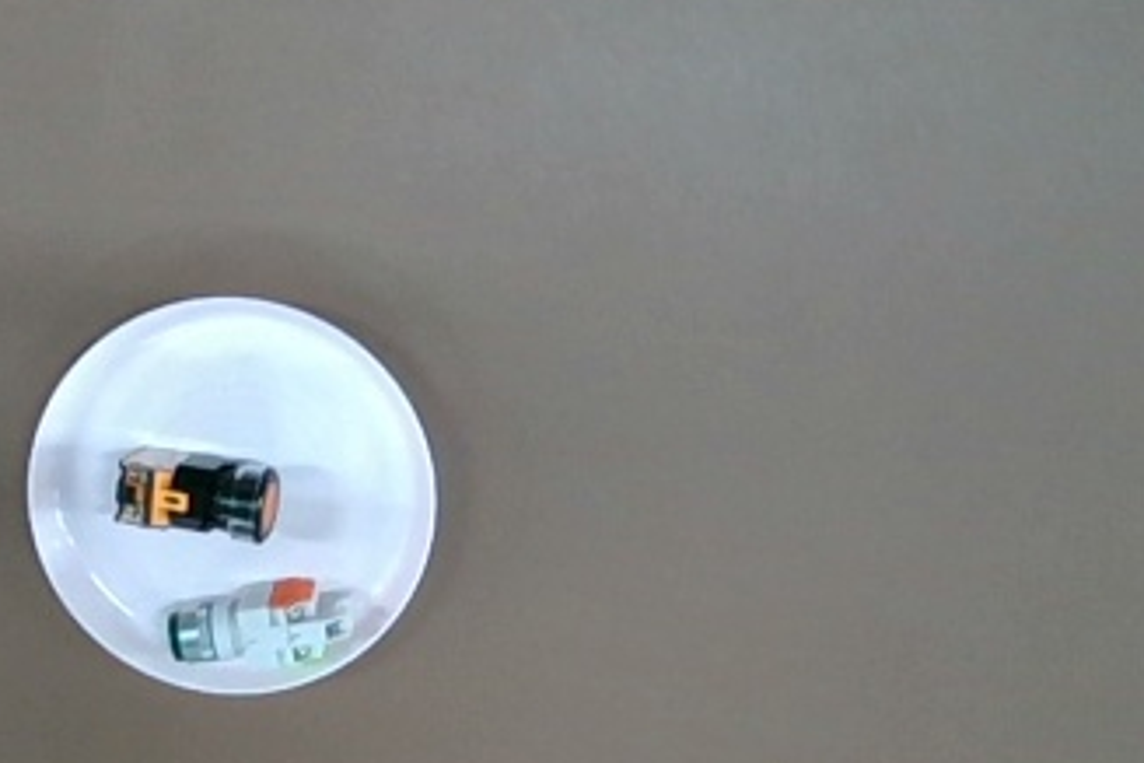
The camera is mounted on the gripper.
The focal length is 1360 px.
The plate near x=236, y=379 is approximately 7.3 inches in width.
